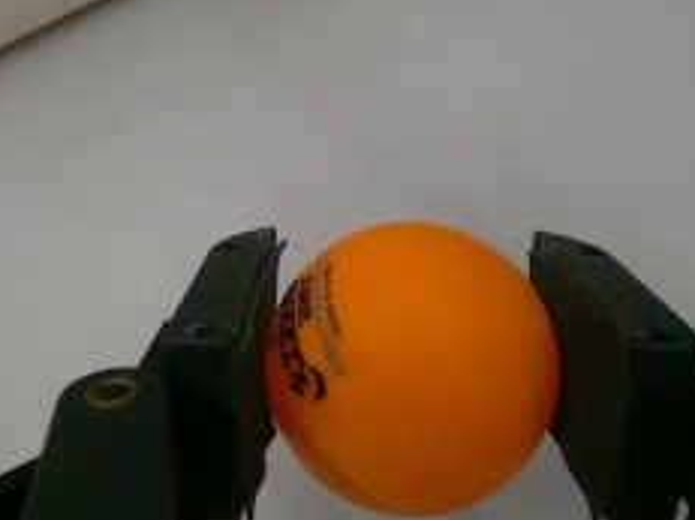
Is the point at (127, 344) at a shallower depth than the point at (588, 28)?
Yes.
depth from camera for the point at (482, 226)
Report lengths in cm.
The point at (482, 226) lies at roughly 18.2 cm from the camera.
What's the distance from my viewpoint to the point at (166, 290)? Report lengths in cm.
The picture puts the point at (166, 290) at a depth of 17.6 cm.
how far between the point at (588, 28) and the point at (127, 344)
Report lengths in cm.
Going straight from the point at (588, 28) to the point at (127, 344) covers 17.9 cm.
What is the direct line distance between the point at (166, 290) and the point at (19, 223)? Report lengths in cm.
As the crow flies, the point at (166, 290) to the point at (19, 223) is 5.3 cm.
